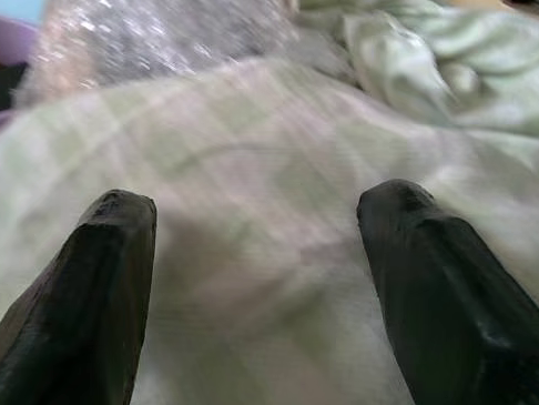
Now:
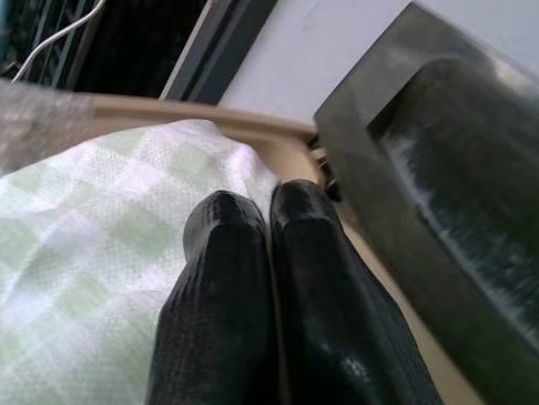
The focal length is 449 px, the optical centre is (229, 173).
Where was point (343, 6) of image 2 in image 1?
out of view
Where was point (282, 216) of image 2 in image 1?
on the gripper
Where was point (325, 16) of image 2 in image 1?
out of view
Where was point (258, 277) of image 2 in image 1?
on the gripper
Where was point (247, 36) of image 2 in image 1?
out of view
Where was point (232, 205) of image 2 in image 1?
on the gripper
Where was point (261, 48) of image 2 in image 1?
out of view
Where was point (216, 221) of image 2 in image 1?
on the gripper
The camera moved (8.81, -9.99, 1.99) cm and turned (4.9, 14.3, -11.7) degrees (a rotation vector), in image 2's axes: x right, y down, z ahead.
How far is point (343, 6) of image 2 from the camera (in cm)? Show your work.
Match in image 1: out of view, so can't triangulate
Estimated depth: about 62.2 cm
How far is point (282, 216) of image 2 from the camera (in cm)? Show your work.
Match in image 1: it moves with the camera, so can't triangulate
Estimated depth: about 8.0 cm
